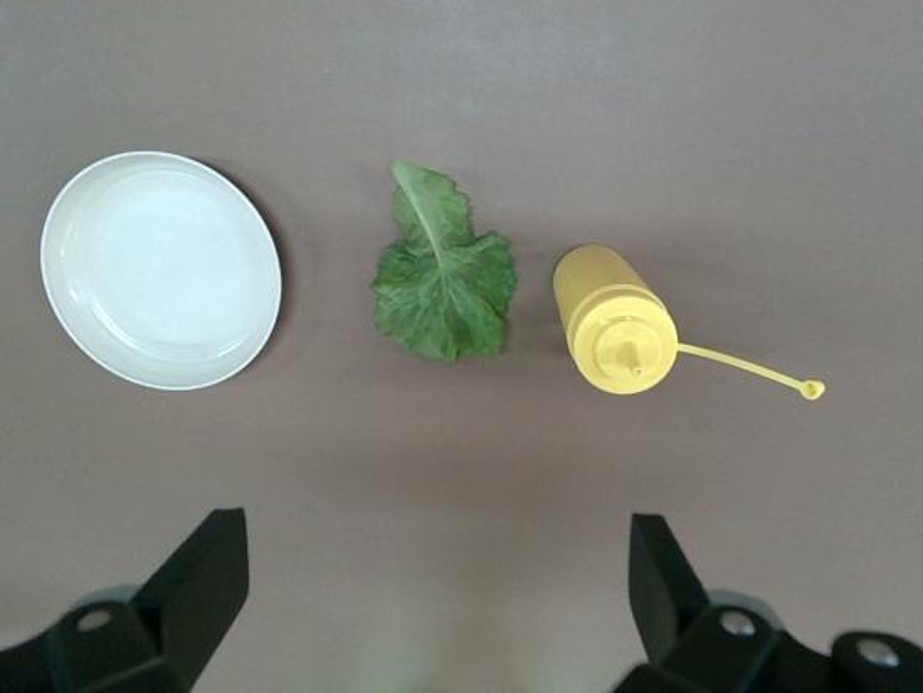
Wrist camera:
Q1. Would a gripper starting at the left edge of the image have more or less risk of hitting the yellow squeeze bottle near (x=614, y=320) than one at the right edge?
A1. less

Q2. Turn the picture a full 360 degrees. Is the yellow squeeze bottle near (x=614, y=320) now to the right or left of the green lettuce leaf?
A2. right

